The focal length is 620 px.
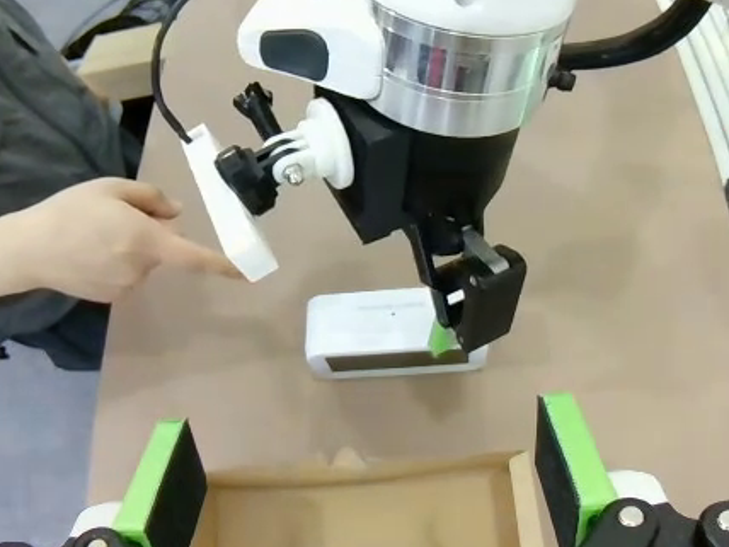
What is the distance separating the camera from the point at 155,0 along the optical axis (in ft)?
6.675

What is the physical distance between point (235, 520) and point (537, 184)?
1.315ft

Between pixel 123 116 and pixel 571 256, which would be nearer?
pixel 571 256

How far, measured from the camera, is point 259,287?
55.2cm

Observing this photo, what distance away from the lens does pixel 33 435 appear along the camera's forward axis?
1.483 m

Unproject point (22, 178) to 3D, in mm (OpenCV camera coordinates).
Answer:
(-381, -104, 613)

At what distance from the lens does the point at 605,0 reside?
25.69 inches

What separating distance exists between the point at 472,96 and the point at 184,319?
39.9cm

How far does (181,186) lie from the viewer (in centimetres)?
60.7

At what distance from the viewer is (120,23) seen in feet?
6.280

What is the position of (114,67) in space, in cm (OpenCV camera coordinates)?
(-72.4, -59.3, 162.6)

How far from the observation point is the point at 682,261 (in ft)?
1.694

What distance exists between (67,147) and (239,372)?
0.370m

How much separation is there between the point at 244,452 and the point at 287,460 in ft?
0.122

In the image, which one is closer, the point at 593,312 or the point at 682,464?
the point at 682,464

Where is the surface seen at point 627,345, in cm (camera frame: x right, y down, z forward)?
(22.4, 6.2, 49.3)

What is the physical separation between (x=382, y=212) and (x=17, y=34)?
22.15 inches

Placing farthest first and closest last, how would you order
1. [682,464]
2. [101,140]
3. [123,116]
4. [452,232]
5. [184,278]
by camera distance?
[123,116] → [101,140] → [184,278] → [682,464] → [452,232]

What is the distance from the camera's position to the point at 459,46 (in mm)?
206

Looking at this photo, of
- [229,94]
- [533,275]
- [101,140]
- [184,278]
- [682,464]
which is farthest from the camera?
[101,140]

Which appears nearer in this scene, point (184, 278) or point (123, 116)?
point (184, 278)

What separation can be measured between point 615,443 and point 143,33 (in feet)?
5.640

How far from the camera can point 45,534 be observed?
1370 mm
